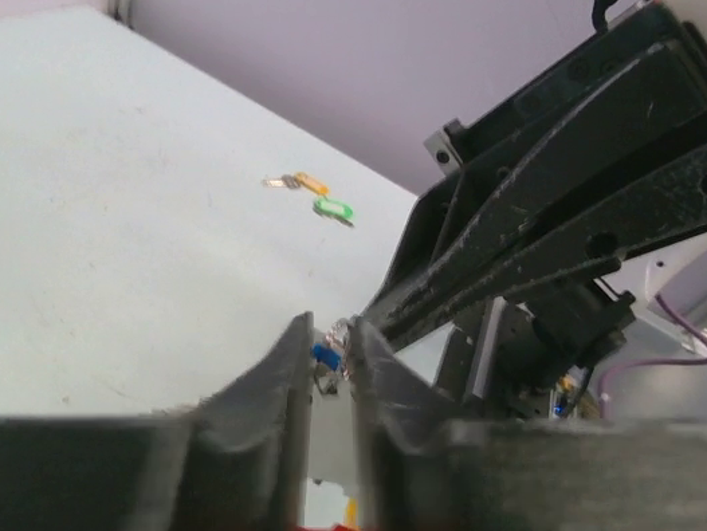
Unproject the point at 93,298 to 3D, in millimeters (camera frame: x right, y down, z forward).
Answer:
(-220, 28, 433)

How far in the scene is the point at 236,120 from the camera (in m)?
0.73

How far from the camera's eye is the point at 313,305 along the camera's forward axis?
0.53 meters

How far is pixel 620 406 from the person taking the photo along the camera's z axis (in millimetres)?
607

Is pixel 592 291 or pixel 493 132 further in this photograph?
pixel 592 291

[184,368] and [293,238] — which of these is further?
[293,238]

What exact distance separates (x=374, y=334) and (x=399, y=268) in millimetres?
76

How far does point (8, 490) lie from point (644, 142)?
0.17 meters

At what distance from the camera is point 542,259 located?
168 mm

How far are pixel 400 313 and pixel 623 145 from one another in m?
0.08

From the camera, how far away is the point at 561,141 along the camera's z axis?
0.16 m

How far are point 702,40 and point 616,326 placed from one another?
379mm

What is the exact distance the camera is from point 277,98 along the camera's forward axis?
2.785 ft

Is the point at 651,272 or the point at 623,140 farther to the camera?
the point at 651,272

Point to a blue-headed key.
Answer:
(325, 357)

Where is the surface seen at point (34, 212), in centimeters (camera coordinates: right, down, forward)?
(-29.6, -4.9, 47.2)

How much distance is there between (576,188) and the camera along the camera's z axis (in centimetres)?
16.3

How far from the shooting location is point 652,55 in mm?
144
